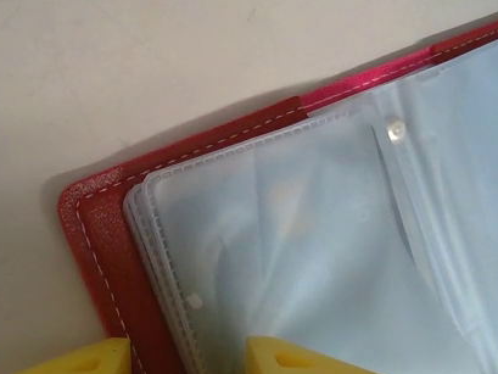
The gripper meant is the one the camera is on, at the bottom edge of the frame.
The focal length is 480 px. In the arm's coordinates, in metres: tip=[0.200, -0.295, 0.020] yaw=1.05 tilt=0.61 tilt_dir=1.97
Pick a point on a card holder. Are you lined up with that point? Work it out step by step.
Card holder: pixel (110, 258)
Where the gripper would land if lowered vertically: (175, 352)
Error right in the image ≈ -0.014 m
Error up in the image ≈ 0.020 m
Image right, in the arm's axes = (cos(yaw), sin(yaw)) = (cos(1.05), sin(1.05)) = (0.498, 0.867)
Image up, in the arm's axes = (-sin(yaw), cos(yaw)) = (-0.867, 0.498)
Move = error right × image right + error up × image up = -0.014 × (0.498, 0.867) + 0.020 × (-0.867, 0.498) = (-0.024, -0.002) m
Target = tip + move = (0.200, -0.295) + (-0.024, -0.002) = (0.176, -0.297) m
Length of the move = √((-0.024)² + (-0.002)²) = 0.024 m
Lined up (within 0.02 m)? 0.024 ≥ 0.02, so no
